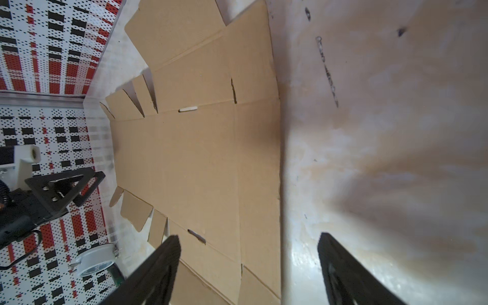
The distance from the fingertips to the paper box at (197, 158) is 12.2 cm.
